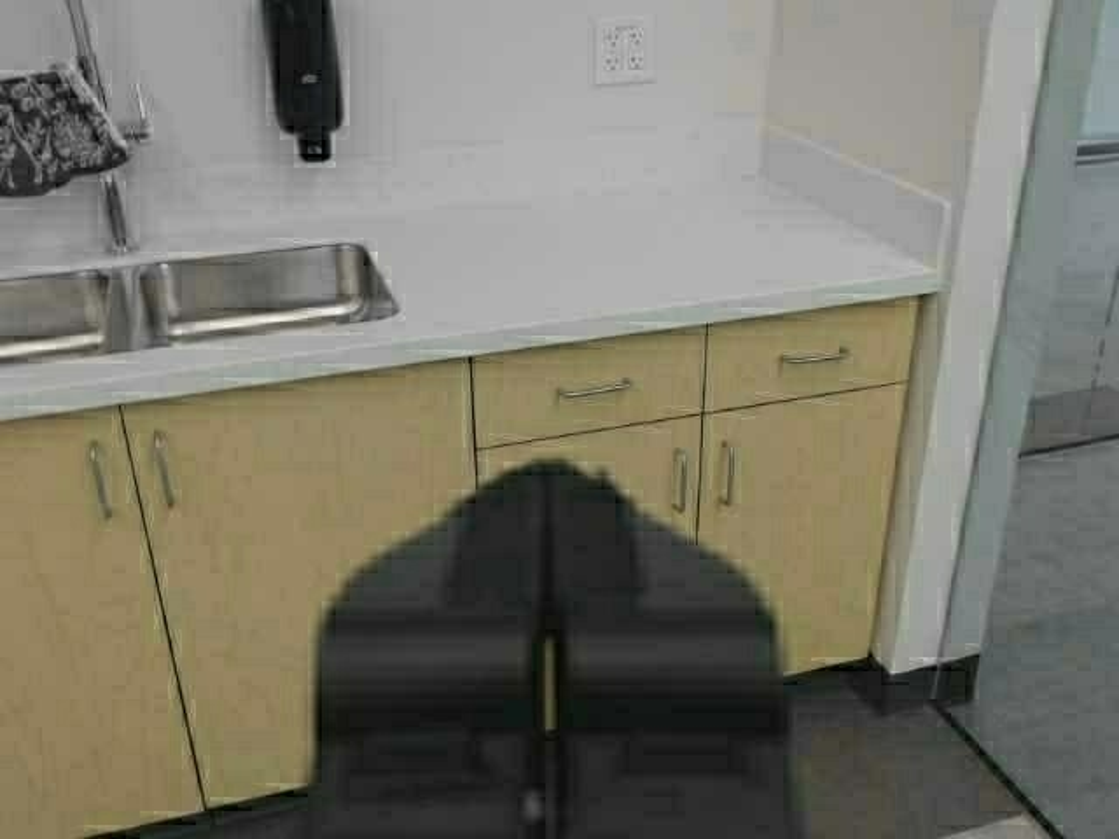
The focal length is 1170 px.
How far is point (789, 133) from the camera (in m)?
1.944
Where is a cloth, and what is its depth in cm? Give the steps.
Pixel: (53, 128)
Edges: (64, 63), (64, 184)
Span in pixels = 184 − 63 = 121 px
True span ≈ 16.2 cm
Depth = focal length × true span ÷ span in pixels = 1170 × 16.2 ÷ 121 = 156.6 cm
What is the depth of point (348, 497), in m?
1.519
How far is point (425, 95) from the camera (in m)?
1.831
